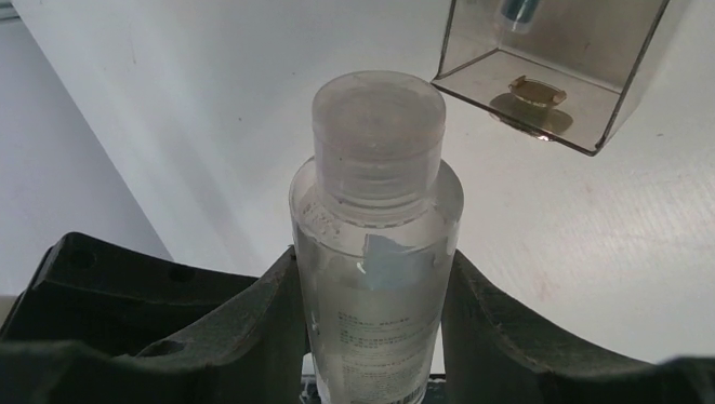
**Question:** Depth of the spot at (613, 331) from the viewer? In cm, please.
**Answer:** Close to 27.9 cm.

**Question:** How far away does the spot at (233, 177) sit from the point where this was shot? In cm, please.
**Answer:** It's 52.0 cm away.

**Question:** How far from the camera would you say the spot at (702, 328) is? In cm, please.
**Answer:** The camera is 24.1 cm from the spot at (702, 328).

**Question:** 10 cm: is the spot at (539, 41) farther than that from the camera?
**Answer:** Yes.

